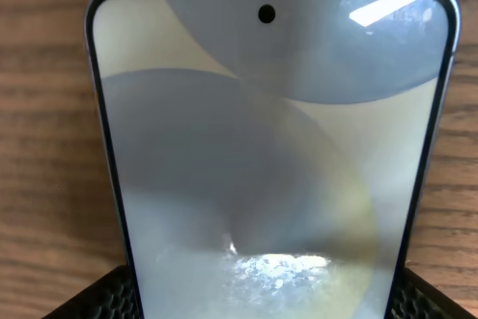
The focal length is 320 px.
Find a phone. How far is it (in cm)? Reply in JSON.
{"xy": [270, 97], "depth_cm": 6.7}
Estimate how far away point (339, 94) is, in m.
0.066
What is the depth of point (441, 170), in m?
0.082
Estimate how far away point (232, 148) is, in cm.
7.1
